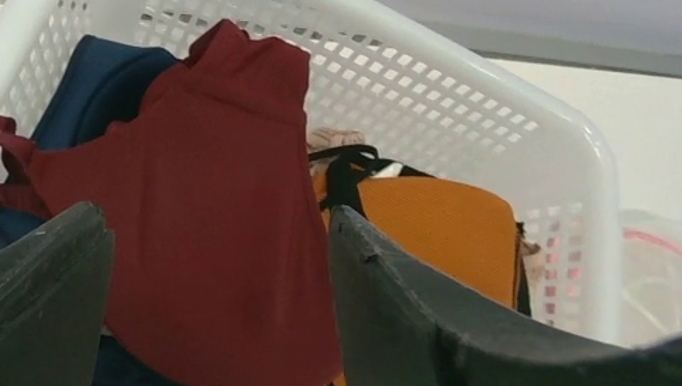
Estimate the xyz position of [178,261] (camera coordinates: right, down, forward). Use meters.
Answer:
(-0.070, 0.030, 0.259)

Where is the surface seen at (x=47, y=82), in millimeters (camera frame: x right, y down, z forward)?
(-145, -54, 280)

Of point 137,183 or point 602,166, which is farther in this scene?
point 602,166

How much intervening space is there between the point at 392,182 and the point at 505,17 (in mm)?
245

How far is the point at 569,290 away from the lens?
1.246 ft

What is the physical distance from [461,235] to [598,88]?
307mm

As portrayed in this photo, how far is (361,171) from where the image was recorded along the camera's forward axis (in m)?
0.347

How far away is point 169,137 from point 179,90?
0.024 meters

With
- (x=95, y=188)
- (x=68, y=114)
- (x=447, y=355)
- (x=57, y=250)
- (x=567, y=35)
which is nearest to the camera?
(x=447, y=355)

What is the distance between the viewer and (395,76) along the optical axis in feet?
1.235

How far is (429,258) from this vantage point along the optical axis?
34.3 cm

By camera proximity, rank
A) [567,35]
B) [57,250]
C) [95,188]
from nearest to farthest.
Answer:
1. [57,250]
2. [95,188]
3. [567,35]

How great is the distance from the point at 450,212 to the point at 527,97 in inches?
3.57

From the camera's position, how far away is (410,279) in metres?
0.098

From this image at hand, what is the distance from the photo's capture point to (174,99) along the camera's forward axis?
0.276m

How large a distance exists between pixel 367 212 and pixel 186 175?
4.33 inches

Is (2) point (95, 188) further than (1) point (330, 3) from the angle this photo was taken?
No

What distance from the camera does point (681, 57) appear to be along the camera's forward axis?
26.16 inches

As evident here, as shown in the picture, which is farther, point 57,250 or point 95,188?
point 95,188

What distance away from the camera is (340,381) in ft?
1.013

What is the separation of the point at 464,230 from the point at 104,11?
0.235m

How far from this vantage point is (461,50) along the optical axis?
365mm

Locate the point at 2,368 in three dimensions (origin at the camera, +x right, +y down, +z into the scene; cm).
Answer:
(-4.6, 2.4, 7.8)
